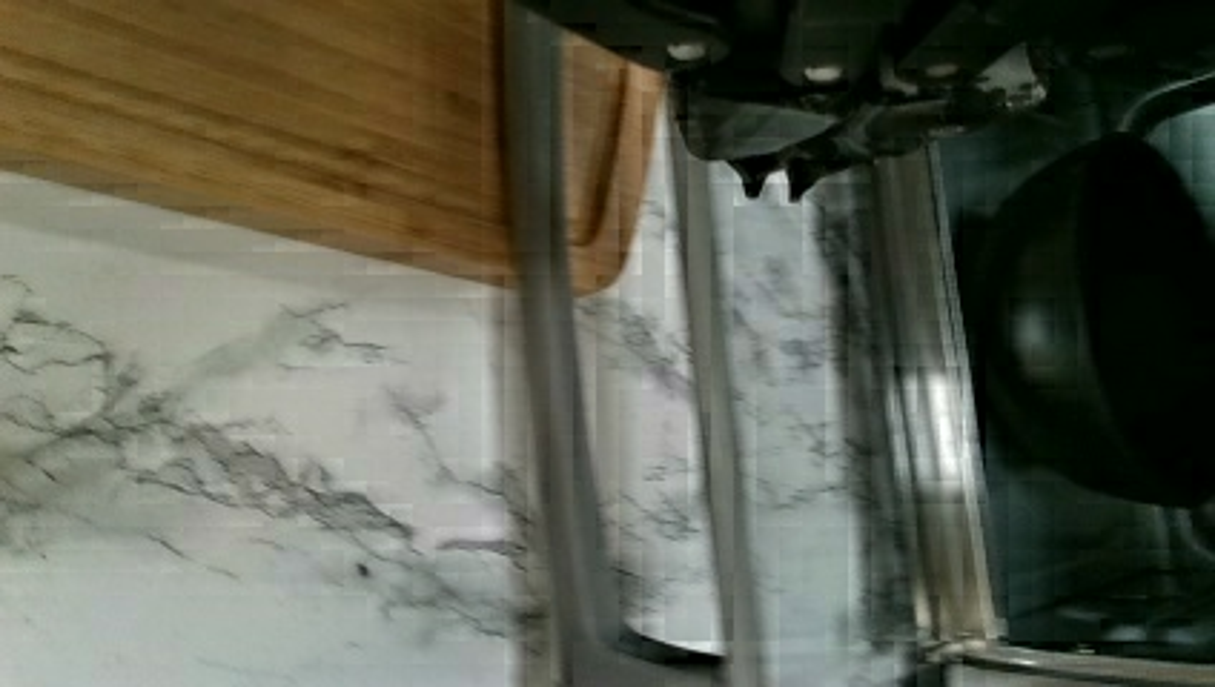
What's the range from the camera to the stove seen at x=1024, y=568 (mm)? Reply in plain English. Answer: I'd estimate 398 mm.
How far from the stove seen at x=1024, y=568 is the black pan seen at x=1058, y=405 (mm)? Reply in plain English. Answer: I'd say 86 mm.
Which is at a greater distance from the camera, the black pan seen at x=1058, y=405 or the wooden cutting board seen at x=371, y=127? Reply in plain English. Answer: Farther: the black pan
